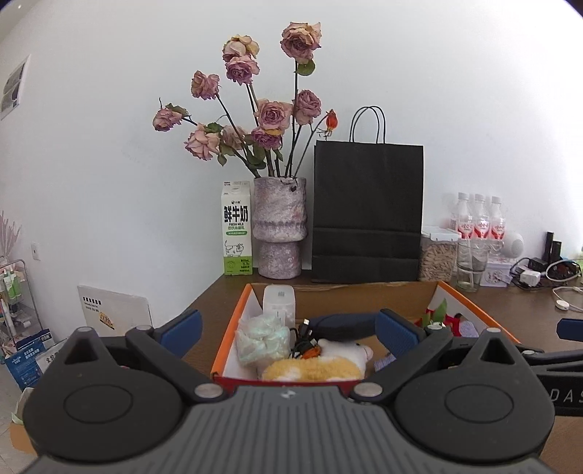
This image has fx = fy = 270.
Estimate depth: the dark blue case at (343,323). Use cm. 30 centimeters.
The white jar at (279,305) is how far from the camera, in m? 0.34 meters.
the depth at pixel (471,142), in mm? 616 millimeters.
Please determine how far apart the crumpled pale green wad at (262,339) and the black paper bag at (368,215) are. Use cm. 42 centimeters.
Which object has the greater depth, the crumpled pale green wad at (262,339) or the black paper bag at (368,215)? The black paper bag.
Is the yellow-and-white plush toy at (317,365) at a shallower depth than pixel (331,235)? Yes.
